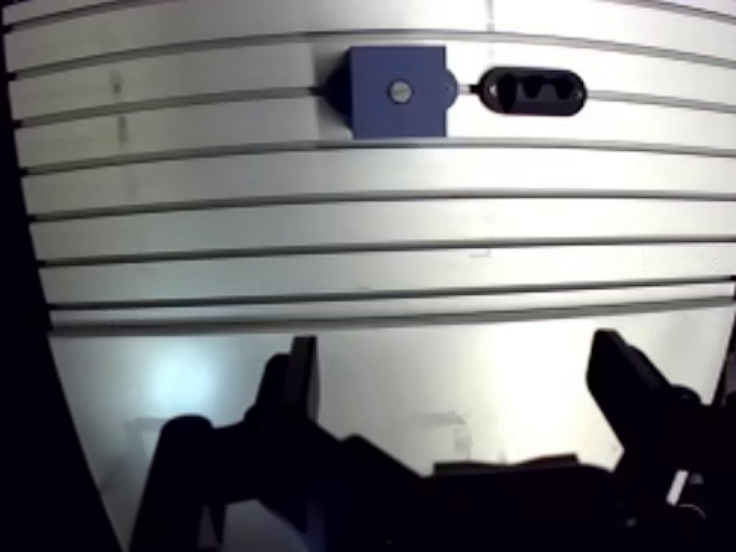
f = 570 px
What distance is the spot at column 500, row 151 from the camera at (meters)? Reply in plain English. 0.510 m.
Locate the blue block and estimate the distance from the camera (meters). column 395, row 91, 0.420 m
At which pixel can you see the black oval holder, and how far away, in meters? column 532, row 91, 0.458 m
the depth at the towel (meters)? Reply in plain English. I can't spot any towel.
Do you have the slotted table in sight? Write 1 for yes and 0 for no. 1
